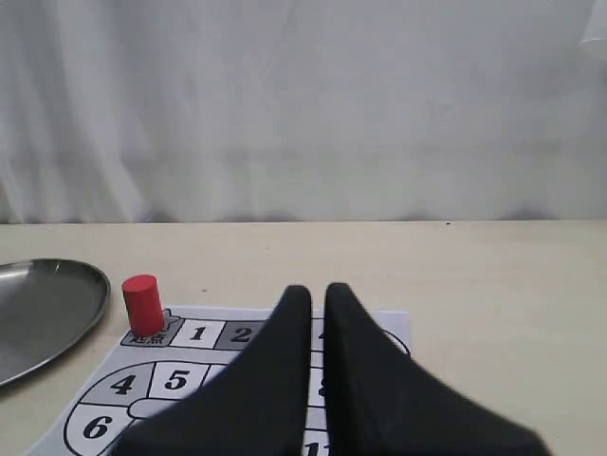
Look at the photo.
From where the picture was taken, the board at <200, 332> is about 49.0 centimeters away.
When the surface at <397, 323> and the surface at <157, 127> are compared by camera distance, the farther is the surface at <157, 127>.
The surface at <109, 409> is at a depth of 40.1 centimeters.
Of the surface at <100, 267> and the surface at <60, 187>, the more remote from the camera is the surface at <60, 187>.
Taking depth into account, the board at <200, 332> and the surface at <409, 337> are 21.4 centimeters apart.
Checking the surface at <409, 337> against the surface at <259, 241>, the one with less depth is the surface at <409, 337>.
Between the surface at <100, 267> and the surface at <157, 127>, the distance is 22.5 centimeters.
